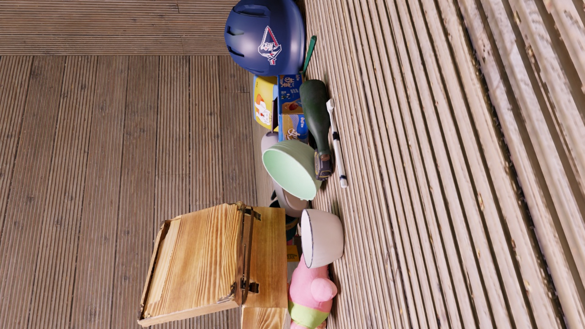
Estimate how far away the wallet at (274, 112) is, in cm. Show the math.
Edge pixels: (275, 98), (274, 132)
True size across the line of sight ~ 9.6 cm
Size in pixels = sqrt((275 - 274)**2 + (132 - 98)**2) = 34 px
Focal length ~ 420 px
Depth = focal length * true size / size in pixels = 420 * 9.6 / 34 = 118.6 cm
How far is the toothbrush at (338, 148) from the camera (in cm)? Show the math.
Edge pixels: (329, 99), (344, 188)
True size across the line of sight ~ 16.9 cm
Size in pixels = sqrt((344 - 329)**2 + (188 - 99)**2) = 90 px
Depth = focal length * true size / size in pixels = 420 * 16.9 / 90 = 78.9 cm
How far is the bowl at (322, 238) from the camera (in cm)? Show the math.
Edge pixels: (317, 209), (317, 267)
True size across the line of sight ~ 11.3 cm
Size in pixels = 267 - 209 = 58 px
Depth = focal length * true size / size in pixels = 420 * 11.3 / 58 = 81.8 cm
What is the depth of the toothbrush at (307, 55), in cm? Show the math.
Edge pixels: (314, 35), (303, 75)
True size across the line of sight ~ 10.2 cm
Size in pixels = sqrt((314 - 303)**2 + (75 - 35)**2) = 41 px
Depth = focal length * true size / size in pixels = 420 * 10.2 / 41 = 104.5 cm
